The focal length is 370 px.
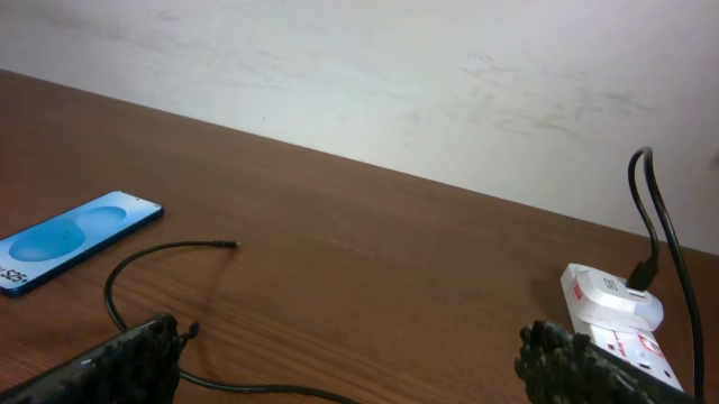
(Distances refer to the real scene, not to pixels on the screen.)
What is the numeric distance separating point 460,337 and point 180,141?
0.521 metres

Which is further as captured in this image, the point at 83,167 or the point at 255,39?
the point at 255,39

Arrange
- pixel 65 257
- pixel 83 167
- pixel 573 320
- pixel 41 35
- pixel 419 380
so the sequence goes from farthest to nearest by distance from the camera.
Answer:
pixel 41 35 > pixel 83 167 > pixel 573 320 > pixel 65 257 > pixel 419 380

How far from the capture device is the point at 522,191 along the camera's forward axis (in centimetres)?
58.8

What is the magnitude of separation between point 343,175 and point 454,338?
0.328m

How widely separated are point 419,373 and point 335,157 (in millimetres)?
423

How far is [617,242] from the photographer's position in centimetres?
54.0

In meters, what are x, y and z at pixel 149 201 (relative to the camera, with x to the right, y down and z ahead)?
(-0.249, 0.001, 0.437)

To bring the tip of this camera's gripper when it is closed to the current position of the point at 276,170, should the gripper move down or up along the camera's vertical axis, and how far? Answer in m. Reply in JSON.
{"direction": "up", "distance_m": 0.083}

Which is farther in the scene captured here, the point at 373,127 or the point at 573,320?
the point at 373,127

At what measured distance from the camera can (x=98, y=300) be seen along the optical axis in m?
0.300

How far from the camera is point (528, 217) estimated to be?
0.566 metres

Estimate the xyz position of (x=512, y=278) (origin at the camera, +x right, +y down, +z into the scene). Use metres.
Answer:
(0.181, 0.090, 0.419)

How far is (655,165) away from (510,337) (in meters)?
0.378

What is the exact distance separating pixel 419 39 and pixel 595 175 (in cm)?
33.4

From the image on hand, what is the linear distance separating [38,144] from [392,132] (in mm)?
524

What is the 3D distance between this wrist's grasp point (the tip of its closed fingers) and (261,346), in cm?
22.2

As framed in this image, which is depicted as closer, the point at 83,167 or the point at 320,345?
the point at 320,345

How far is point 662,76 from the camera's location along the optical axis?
0.468 meters

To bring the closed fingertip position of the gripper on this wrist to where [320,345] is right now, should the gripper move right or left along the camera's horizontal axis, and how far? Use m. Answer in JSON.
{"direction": "left", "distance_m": 0.029}

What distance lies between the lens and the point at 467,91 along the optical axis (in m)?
0.546

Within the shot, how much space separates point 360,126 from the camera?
0.620m

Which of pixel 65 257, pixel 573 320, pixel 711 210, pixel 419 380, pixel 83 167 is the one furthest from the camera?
pixel 711 210

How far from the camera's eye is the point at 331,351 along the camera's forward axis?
29.4cm

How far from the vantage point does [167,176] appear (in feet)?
1.625

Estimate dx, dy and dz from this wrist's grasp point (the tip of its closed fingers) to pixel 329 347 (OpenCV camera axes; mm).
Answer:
(-22, 85, 203)

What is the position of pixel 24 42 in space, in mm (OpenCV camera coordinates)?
(-671, -321, 732)
